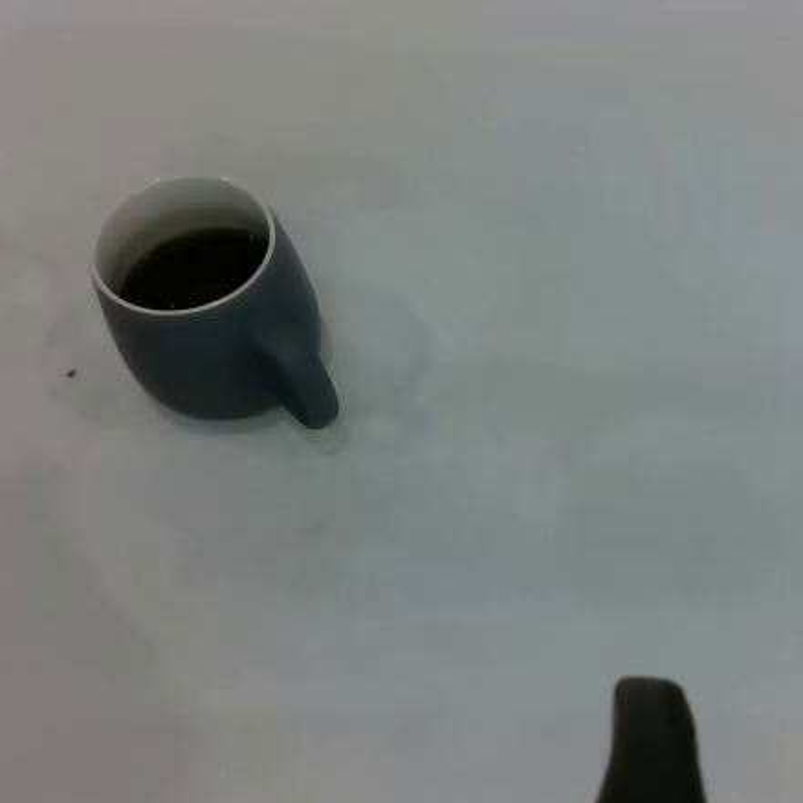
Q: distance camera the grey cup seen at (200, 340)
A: ~19.4 in.
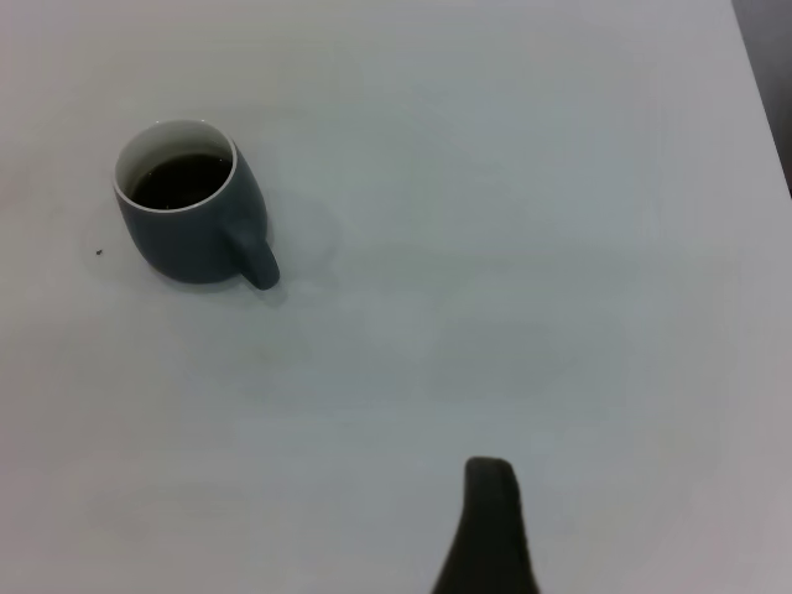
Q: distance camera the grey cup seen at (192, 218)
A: ~19.1 in.
